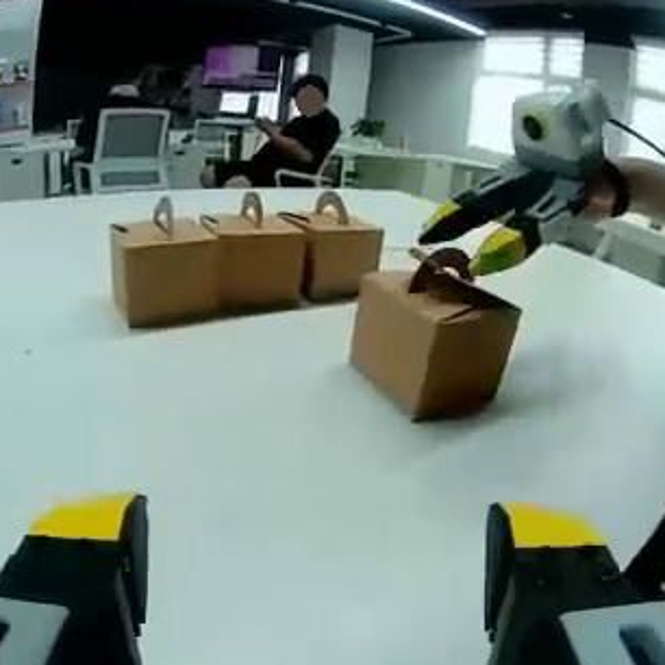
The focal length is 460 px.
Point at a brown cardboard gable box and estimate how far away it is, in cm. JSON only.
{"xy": [433, 335], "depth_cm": 30.4}
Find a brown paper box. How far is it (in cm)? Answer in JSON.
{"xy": [342, 242], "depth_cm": 51.9}
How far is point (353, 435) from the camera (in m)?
0.310
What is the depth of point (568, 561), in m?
0.073
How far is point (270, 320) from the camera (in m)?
0.471
